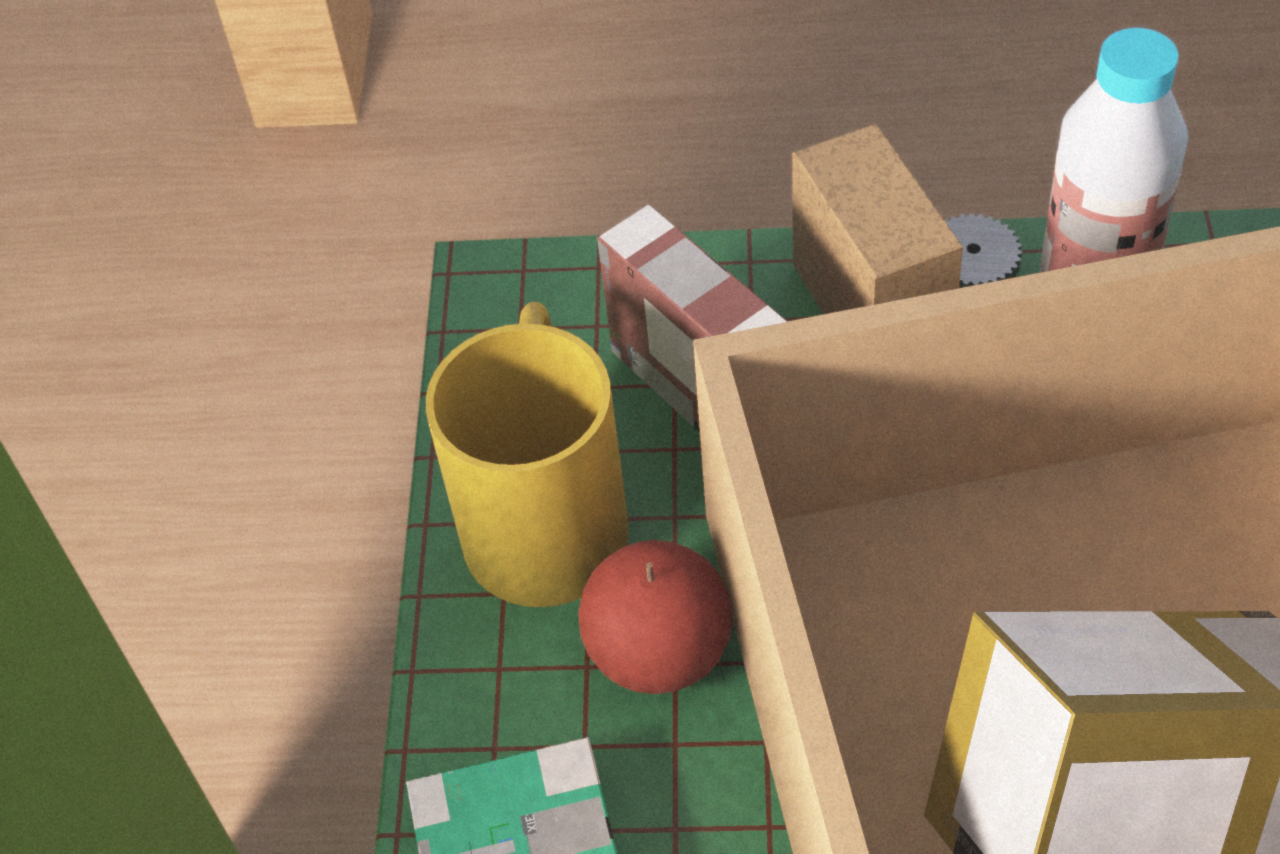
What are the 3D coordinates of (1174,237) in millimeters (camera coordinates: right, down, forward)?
(250, -89, 884)

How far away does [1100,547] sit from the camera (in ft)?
2.570

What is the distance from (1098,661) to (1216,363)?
0.721ft

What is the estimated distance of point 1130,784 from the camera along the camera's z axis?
0.580 metres

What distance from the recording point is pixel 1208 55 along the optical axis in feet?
6.583

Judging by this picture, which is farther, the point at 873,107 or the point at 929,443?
the point at 873,107

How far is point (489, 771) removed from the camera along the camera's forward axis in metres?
0.718

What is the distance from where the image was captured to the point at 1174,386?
0.779 meters

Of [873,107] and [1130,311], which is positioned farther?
[873,107]

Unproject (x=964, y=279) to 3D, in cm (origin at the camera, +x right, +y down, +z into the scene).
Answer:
(14.9, -6.8, 86.7)

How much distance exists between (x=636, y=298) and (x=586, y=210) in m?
1.142

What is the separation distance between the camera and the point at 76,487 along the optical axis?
69.67 inches

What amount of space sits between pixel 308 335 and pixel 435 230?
17.7cm

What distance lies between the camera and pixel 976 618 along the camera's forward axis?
24.24 inches

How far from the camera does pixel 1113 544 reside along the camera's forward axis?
784 mm

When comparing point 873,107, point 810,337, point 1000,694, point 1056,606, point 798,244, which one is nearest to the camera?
point 1000,694

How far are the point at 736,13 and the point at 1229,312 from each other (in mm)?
1418
